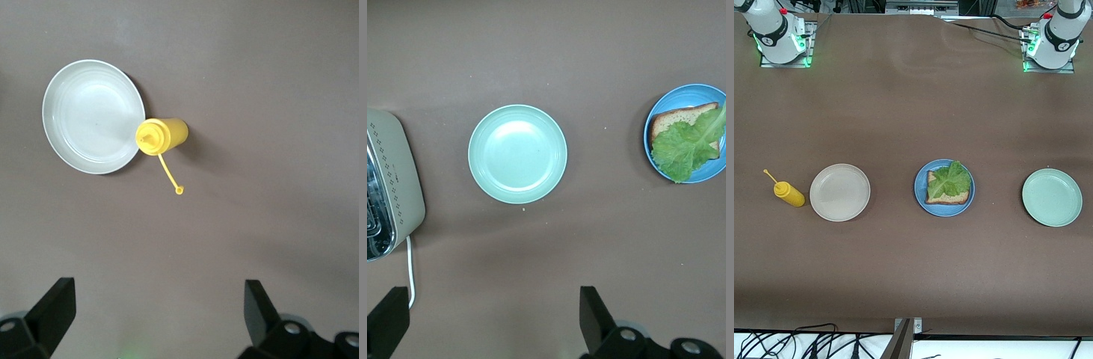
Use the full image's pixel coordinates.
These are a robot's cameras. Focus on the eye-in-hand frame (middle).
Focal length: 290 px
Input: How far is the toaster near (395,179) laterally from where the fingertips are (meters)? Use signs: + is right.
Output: -0.185
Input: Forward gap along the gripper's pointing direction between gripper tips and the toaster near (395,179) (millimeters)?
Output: 317
